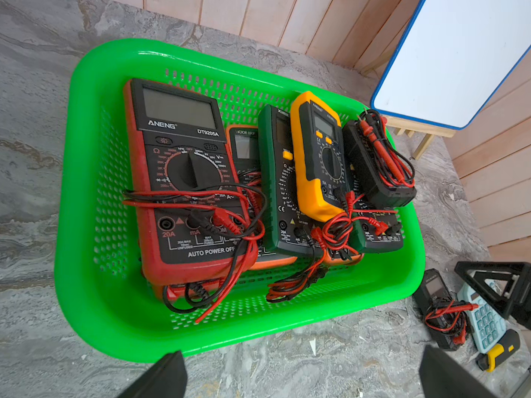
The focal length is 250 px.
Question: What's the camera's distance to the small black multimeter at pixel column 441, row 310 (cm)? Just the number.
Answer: 40.4

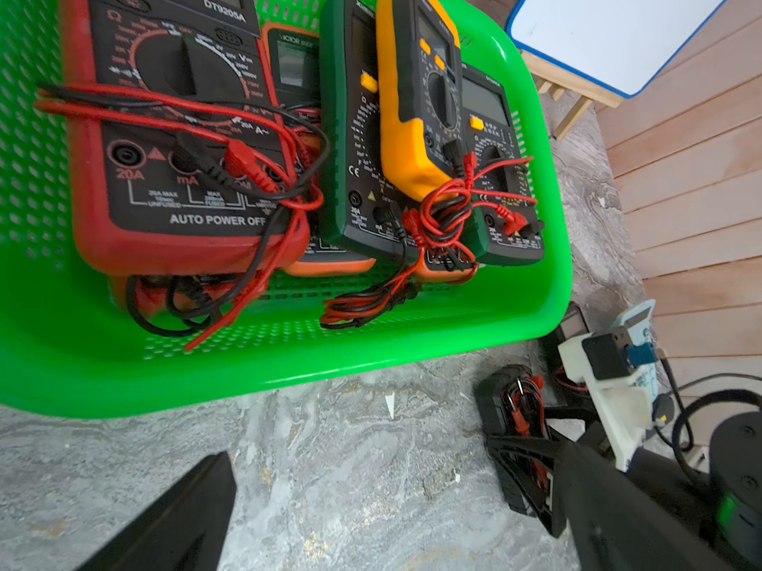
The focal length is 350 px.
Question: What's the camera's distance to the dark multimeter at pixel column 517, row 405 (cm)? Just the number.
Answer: 32.7

